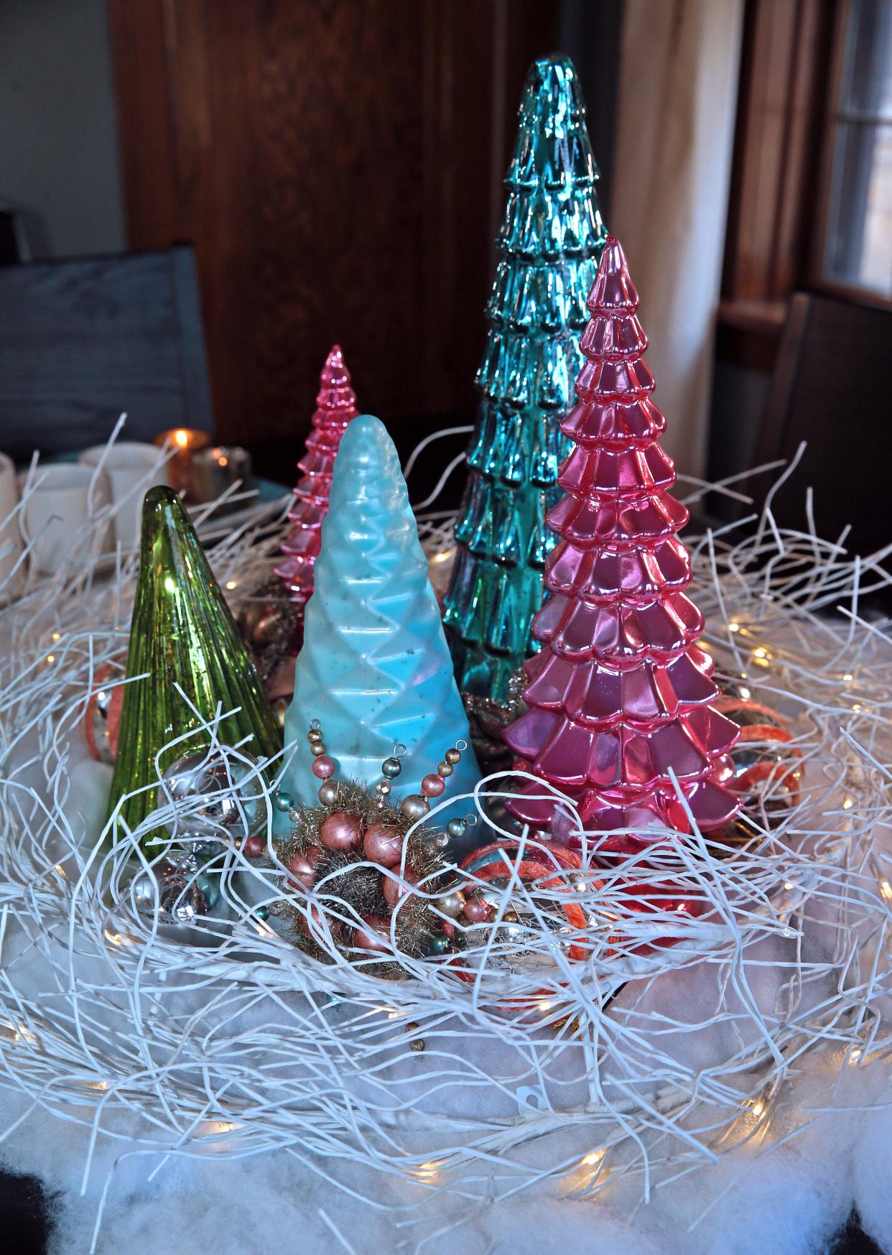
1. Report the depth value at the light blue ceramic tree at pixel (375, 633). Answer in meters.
Approx. 0.94 meters.
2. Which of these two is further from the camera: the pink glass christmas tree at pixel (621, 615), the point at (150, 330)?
The point at (150, 330).
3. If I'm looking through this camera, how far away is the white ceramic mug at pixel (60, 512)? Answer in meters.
Approx. 1.39 meters.
